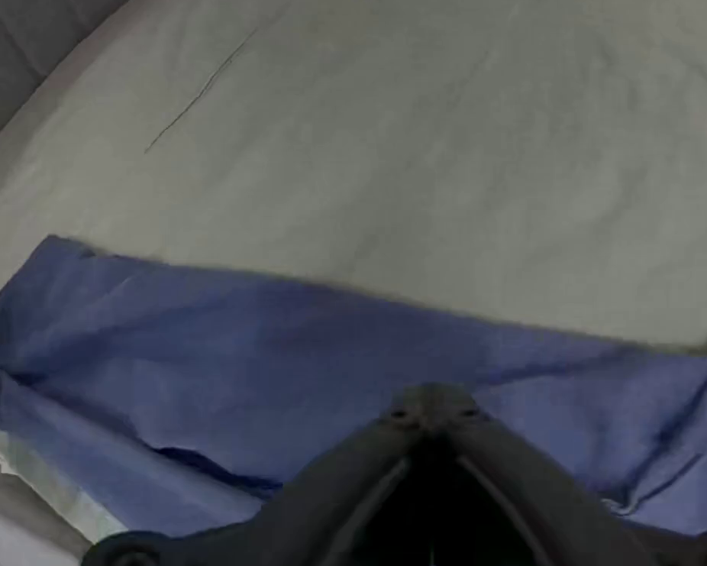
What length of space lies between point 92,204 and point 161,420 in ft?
0.79

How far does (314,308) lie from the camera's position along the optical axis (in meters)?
0.24

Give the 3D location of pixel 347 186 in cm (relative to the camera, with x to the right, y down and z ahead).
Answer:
(-0.5, -6.3, 28.1)

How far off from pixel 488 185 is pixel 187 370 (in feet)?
0.69

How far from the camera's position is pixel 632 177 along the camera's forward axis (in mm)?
220

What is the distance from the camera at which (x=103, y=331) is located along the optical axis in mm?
278

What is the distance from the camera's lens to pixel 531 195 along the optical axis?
0.777 ft

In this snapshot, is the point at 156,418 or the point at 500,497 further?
the point at 156,418

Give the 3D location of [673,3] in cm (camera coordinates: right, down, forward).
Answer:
(31.4, -27.1, 28.4)

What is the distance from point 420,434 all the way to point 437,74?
0.30 m

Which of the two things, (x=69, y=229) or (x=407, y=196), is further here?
(x=69, y=229)

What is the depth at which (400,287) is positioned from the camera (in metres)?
0.24

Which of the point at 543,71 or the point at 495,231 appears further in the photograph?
the point at 543,71

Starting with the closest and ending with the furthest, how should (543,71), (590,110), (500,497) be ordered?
(500,497), (590,110), (543,71)

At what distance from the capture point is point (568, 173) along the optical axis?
0.774 ft

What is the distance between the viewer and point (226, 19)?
0.48 meters

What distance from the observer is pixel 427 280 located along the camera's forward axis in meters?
0.23

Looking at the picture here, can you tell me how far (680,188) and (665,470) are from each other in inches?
6.57

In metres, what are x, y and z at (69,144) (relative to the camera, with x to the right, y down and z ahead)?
(-0.353, -0.149, 0.446)

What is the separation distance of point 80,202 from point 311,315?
292mm

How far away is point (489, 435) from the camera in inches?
3.29

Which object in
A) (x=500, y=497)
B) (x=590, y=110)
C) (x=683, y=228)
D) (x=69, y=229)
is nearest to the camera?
(x=500, y=497)

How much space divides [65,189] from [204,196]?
21.3cm
